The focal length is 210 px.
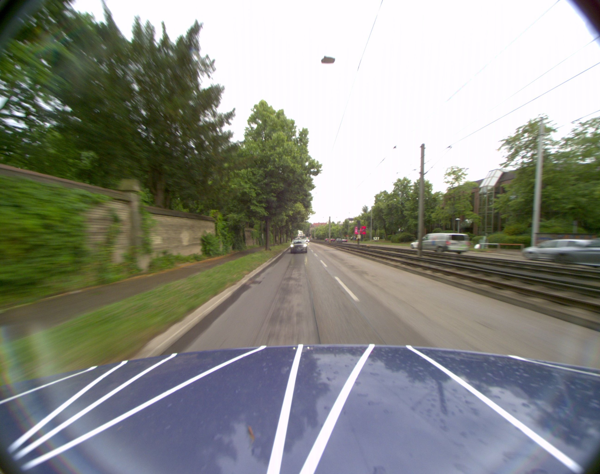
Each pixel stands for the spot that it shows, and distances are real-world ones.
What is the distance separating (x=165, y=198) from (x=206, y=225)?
9.74 ft

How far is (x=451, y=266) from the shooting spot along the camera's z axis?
10.9m

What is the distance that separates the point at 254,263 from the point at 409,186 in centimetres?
4853

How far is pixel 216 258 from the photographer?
1441 centimetres

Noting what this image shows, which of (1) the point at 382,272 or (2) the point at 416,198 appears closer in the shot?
(1) the point at 382,272

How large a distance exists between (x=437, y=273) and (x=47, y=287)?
12989mm

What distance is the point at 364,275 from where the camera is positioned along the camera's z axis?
9.33 metres

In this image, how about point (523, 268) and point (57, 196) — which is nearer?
point (57, 196)

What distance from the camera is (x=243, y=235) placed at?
2386 cm

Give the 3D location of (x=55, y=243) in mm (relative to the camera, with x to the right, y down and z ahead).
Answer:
(-5623, 89, 4817)

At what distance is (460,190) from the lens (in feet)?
111

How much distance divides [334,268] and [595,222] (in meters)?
33.3

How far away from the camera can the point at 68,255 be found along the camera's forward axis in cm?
529

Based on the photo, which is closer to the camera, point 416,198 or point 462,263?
point 462,263

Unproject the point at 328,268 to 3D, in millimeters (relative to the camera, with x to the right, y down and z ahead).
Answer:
(1509, 1586, 11485)

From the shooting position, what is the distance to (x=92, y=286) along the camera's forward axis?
575cm

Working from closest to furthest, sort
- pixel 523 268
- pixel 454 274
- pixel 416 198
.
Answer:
pixel 454 274 → pixel 523 268 → pixel 416 198

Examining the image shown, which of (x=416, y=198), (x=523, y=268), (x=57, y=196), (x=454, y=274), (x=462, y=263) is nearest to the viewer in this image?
(x=57, y=196)

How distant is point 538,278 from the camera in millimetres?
7922

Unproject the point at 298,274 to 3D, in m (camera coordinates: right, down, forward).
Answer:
(-0.10, 1.57, 9.42)

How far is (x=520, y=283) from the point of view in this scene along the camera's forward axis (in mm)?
7211

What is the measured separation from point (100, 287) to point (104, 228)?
1.83 m

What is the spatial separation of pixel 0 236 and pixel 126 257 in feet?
11.4
